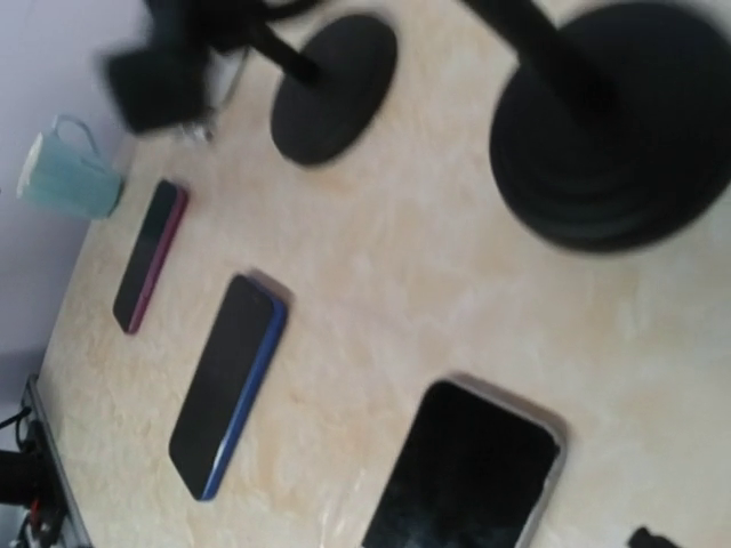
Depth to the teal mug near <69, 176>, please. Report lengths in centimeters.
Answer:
62.2 centimeters.
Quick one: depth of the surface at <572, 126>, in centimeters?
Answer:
22.3 centimeters.
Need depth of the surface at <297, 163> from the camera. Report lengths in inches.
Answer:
15.1 inches.
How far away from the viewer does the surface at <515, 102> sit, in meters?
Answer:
0.250 meters.
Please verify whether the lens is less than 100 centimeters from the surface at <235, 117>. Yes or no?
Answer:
Yes.
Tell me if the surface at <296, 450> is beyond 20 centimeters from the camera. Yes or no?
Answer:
Yes.
